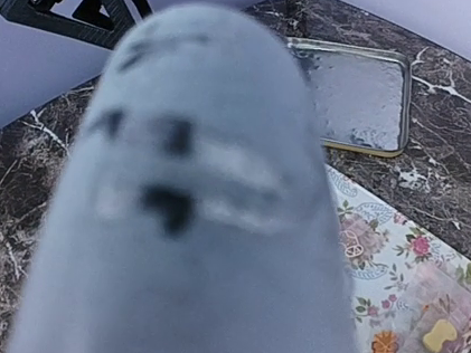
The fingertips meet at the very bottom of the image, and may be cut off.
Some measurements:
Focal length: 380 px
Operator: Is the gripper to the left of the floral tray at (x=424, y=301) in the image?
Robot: Yes.
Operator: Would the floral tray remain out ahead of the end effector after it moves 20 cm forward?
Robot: No.
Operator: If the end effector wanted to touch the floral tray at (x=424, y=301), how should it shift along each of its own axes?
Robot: 13.9 cm to the right, 12.1 cm down, 10.8 cm forward.
